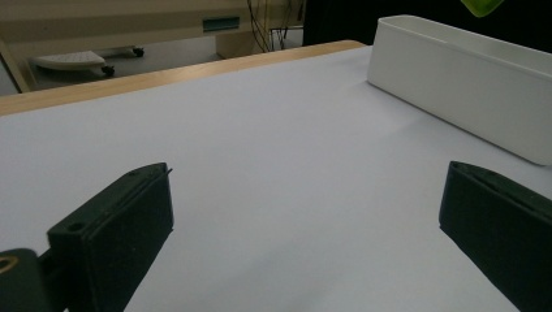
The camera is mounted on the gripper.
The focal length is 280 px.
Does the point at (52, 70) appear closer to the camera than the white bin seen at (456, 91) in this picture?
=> No
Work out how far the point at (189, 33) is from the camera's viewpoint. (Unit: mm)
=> Somewhere near 1426 mm.
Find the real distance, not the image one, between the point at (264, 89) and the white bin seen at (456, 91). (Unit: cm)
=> It comes to 24.9 cm.
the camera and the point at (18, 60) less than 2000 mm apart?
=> Yes
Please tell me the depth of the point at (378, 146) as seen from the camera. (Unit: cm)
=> The camera is 32.3 cm from the point at (378, 146).
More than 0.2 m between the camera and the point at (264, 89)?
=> Yes
